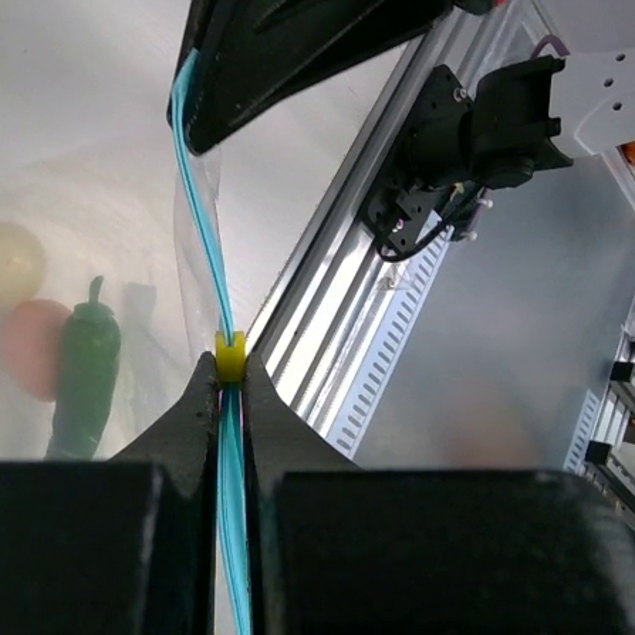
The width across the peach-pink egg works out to 3.5 centimeters.
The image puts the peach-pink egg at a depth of 35.3 centimeters.
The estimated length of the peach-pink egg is 5.7 centimeters.
